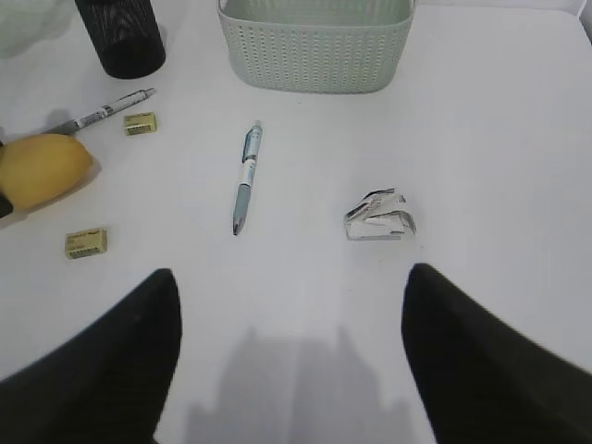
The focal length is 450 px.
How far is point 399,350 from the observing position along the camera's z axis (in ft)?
1.098

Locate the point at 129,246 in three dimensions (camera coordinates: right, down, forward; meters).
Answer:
(-0.146, 0.036, 0.396)

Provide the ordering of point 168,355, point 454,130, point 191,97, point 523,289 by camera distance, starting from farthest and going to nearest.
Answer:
point 191,97
point 454,130
point 523,289
point 168,355

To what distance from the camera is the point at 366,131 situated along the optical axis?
47.6cm

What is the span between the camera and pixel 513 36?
1.872 ft

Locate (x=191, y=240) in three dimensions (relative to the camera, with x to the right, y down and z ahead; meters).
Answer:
(-0.094, 0.031, 0.398)

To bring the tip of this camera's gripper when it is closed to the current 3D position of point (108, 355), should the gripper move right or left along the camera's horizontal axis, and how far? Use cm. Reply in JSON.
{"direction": "left", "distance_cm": 3.2}

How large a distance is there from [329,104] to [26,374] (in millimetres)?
458

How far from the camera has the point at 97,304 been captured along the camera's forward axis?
1.194 ft

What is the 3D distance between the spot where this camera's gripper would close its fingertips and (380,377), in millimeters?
232

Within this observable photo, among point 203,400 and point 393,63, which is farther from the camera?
point 393,63

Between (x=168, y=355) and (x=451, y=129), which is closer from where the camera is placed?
(x=168, y=355)

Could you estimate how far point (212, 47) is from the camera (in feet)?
1.884

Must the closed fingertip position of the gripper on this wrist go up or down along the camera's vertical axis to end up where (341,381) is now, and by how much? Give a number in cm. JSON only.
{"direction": "down", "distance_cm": 10.0}

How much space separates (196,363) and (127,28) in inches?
14.55

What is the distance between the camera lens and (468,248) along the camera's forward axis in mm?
386

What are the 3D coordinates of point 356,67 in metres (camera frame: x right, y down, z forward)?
(0.062, -0.146, 0.482)

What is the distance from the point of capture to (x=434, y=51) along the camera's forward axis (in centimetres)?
55.7

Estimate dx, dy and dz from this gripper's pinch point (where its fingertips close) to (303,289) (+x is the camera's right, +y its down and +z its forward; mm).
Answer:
(6, 43, 245)

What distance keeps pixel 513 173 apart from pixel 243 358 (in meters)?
0.301

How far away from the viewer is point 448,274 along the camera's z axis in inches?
14.64

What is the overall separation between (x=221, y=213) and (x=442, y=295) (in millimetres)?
332

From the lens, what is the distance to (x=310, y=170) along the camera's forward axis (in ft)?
1.458

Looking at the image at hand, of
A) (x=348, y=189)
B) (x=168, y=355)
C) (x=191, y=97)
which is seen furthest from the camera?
(x=191, y=97)

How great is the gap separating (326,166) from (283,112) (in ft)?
0.301

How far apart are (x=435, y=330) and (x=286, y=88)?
45.0 cm

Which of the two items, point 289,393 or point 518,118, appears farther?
point 518,118
